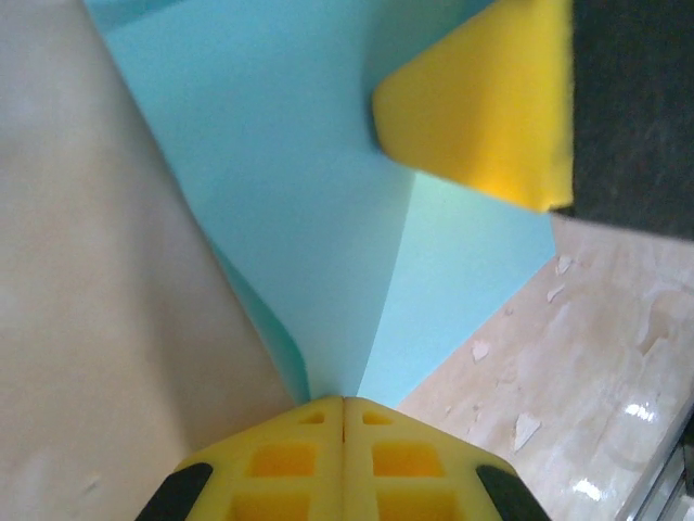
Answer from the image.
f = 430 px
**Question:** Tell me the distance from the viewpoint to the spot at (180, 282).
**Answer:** 7.2 centimeters.

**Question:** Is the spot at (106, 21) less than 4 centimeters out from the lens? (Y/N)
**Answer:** N.

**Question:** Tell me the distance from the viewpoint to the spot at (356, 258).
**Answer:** Looks like 9.3 centimeters.

